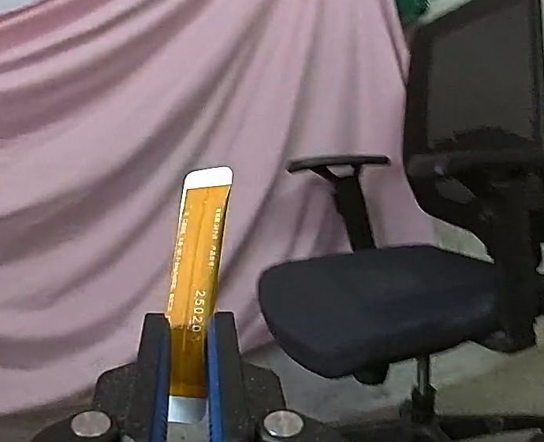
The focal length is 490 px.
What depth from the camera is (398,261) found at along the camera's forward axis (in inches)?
34.56

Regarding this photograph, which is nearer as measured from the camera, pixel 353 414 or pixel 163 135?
pixel 163 135

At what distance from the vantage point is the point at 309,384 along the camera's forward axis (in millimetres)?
1198

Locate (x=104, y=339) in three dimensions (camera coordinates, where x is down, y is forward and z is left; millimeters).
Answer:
(266, 1002, 362)

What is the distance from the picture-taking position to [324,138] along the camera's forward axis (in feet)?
3.56

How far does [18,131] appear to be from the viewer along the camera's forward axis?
3.158 ft

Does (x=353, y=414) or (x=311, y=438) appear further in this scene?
(x=353, y=414)

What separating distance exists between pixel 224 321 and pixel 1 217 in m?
1.00

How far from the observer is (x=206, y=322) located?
0.12 m

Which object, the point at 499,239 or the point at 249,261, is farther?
the point at 249,261

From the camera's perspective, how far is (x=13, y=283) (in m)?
0.96

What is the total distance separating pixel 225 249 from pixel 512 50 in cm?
69.6

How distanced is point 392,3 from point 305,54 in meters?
0.27

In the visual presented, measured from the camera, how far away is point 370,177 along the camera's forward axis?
1.06m

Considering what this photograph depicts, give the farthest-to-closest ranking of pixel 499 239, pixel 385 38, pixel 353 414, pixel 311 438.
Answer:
pixel 353 414
pixel 385 38
pixel 499 239
pixel 311 438

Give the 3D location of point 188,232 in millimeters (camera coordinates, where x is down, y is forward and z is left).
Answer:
(3, 135, 23)

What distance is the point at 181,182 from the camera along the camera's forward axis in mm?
1046

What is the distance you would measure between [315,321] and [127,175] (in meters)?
0.57

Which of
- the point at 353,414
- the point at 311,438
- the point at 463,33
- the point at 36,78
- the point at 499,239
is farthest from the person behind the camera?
the point at 353,414

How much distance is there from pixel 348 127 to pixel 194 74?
368 mm

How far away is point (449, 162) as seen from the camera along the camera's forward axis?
0.48m

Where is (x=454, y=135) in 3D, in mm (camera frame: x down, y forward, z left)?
(-159, 876, -354)

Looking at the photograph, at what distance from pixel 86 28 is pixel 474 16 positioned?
0.82 m
